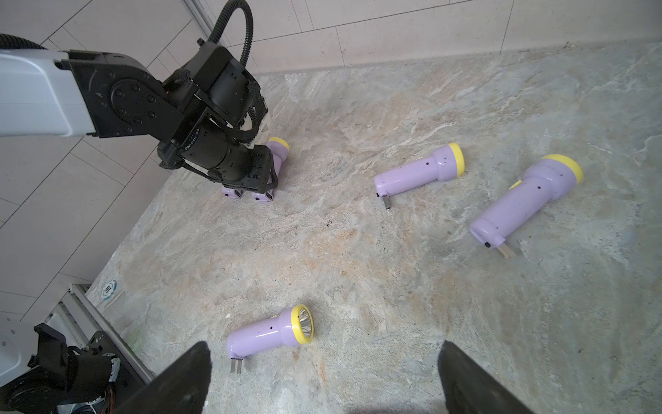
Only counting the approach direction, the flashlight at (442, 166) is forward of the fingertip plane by 25.9 centimeters.
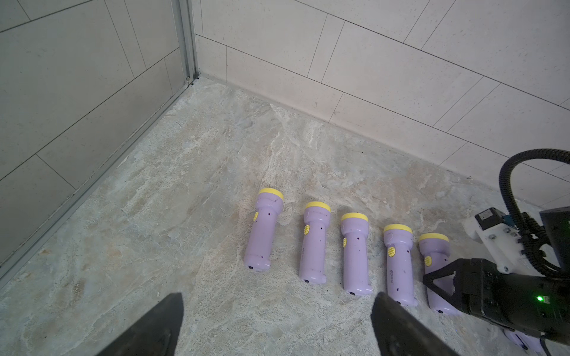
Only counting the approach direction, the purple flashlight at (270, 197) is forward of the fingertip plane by 21.8 centimeters.
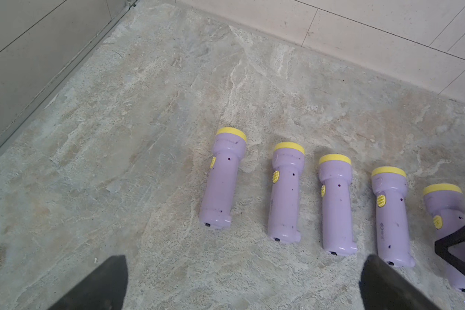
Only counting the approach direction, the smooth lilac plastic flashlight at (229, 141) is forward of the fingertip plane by 21.9 centimeters.
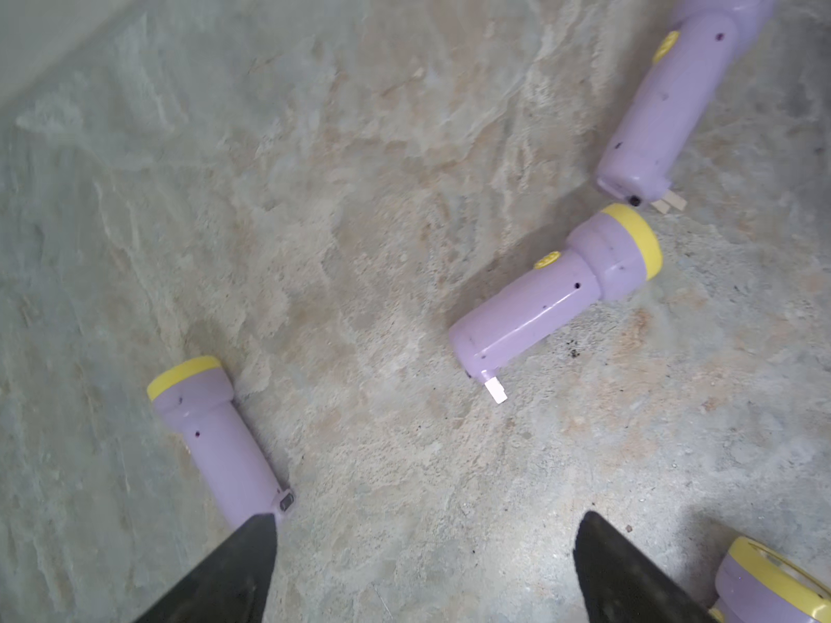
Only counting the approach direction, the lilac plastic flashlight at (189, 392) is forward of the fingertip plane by 12.1 centimeters.
